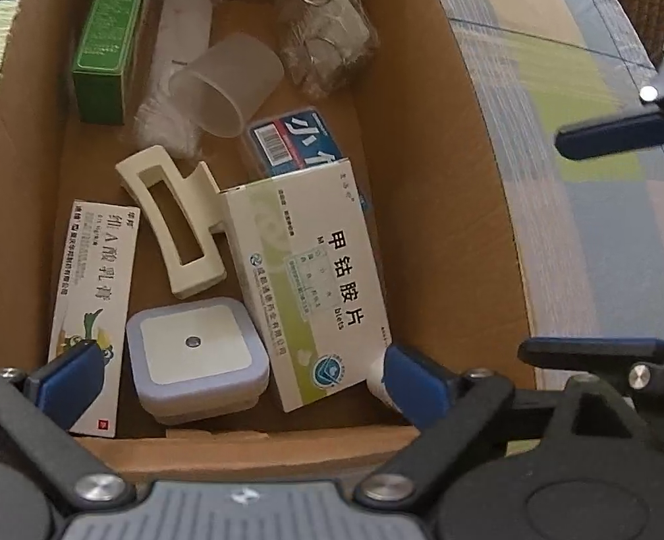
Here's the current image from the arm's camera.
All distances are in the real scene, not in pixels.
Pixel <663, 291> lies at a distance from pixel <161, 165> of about 0.48m.
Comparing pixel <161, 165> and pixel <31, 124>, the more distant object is pixel <161, 165>.
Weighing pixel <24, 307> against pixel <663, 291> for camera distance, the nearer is pixel <24, 307>.
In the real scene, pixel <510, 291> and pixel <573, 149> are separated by 0.07m, point to point.
